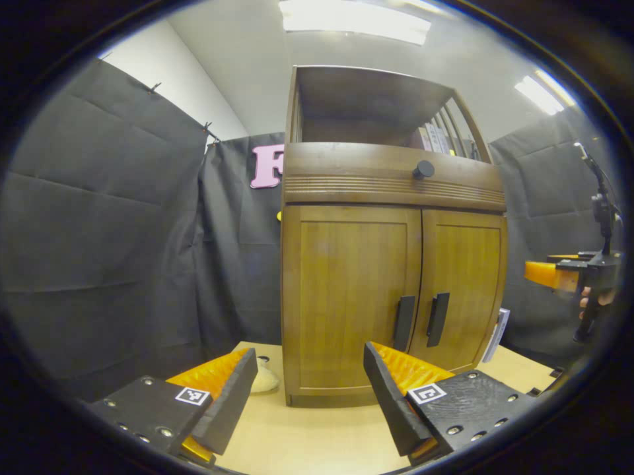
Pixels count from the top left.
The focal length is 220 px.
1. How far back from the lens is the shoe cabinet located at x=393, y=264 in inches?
Maybe 13.7 inches.
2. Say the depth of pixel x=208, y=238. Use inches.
Close to 38.6 inches.
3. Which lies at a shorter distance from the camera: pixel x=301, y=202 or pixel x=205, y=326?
That's pixel x=301, y=202.
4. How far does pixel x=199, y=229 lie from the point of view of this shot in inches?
About 38.7 inches.
